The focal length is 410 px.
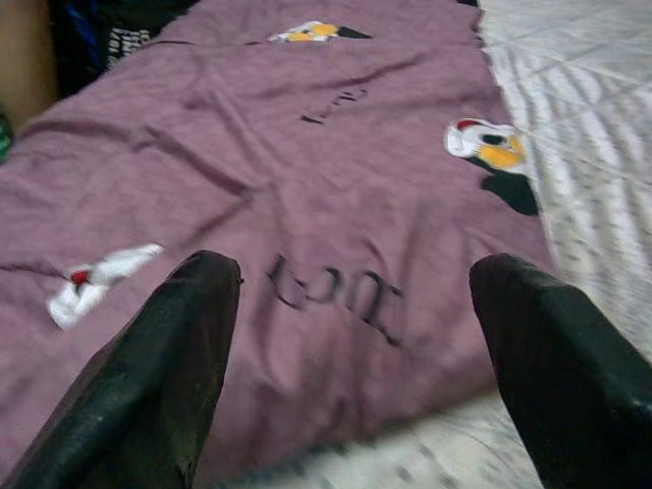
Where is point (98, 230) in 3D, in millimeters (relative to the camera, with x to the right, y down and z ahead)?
(-161, -7, 293)

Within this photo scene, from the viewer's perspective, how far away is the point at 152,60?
539mm

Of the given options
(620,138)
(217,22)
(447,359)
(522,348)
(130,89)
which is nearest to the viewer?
(522,348)

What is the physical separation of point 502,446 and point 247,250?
0.542 feet

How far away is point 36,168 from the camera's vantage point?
0.363m

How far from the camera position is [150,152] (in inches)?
14.40

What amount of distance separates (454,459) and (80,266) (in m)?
0.249

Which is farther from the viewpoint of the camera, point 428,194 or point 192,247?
point 428,194

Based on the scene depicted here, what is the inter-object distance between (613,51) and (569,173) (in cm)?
32.6

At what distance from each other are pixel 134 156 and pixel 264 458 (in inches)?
11.16

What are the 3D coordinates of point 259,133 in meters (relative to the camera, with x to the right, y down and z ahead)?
(-0.062, -0.099, 0.386)

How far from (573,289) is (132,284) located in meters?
0.176

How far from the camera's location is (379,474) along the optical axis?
0.666ft

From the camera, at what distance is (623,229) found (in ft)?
1.056

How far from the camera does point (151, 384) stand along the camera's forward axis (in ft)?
0.186

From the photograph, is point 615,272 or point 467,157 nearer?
point 615,272

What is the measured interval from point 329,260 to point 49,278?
183 millimetres

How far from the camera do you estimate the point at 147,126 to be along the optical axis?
389 millimetres

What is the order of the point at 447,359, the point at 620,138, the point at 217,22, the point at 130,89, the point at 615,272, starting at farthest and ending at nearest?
1. the point at 217,22
2. the point at 130,89
3. the point at 620,138
4. the point at 615,272
5. the point at 447,359

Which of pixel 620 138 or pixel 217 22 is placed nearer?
pixel 620 138

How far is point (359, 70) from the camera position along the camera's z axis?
18.69 inches

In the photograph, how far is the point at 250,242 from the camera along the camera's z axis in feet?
0.728

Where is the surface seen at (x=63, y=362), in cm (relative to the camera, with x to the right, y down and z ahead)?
(-10.3, 4.8, 16.2)
